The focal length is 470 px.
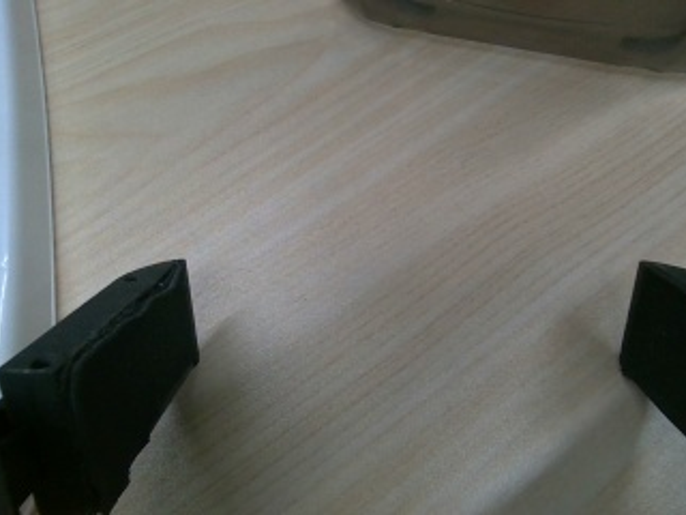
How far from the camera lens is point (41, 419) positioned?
5.8 cm

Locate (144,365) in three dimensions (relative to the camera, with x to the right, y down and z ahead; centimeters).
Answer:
(-3.0, 1.7, 7.2)

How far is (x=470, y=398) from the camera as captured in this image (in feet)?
0.307

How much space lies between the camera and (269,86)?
0.135 metres

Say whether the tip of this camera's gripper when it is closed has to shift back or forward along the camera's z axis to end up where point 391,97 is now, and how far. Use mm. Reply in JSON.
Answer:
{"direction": "forward", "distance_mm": 20}

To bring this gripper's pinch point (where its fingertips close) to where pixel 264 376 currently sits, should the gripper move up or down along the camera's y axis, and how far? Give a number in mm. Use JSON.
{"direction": "down", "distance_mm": 18}

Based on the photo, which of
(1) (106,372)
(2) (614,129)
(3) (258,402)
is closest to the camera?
(1) (106,372)

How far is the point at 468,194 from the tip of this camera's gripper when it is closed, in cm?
2.7

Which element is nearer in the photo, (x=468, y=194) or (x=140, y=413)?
(x=140, y=413)

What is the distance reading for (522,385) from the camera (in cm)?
9.4

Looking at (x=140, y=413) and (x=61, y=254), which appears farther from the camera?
(x=61, y=254)

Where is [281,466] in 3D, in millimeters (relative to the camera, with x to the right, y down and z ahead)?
(-12, 40, 90)

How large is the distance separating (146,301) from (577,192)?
101mm

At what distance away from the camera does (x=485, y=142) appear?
0.402ft

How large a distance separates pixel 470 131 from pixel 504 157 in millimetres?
12

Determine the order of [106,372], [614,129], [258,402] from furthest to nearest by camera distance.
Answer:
1. [614,129]
2. [258,402]
3. [106,372]

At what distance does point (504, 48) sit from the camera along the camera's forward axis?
0.454ft

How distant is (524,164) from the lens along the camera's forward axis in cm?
11.9

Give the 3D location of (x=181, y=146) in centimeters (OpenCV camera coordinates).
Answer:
(-4.3, -3.0, 12.7)

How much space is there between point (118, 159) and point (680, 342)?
5.15 inches

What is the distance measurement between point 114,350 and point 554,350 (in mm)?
83

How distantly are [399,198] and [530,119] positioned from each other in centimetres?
4.5

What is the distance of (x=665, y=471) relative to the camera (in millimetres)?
85

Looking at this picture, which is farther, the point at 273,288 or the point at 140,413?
the point at 273,288

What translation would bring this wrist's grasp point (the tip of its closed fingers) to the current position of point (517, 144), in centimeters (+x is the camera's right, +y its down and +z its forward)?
(3.1, -3.7, 1.0)

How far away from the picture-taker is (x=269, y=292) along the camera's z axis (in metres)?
0.106

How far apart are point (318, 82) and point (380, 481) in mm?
106
